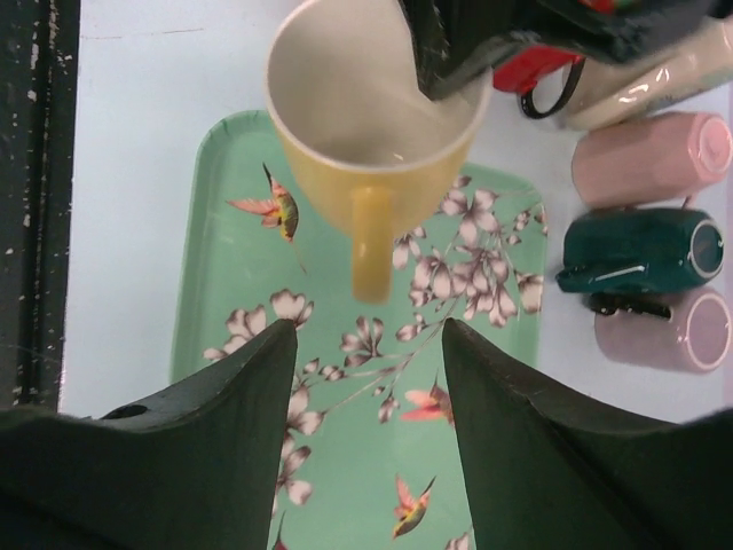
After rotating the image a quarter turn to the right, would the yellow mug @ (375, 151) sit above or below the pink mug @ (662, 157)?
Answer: Above
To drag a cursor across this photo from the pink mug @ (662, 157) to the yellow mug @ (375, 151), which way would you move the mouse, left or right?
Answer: Left
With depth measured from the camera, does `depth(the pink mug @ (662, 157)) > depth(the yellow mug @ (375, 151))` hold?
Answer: Yes
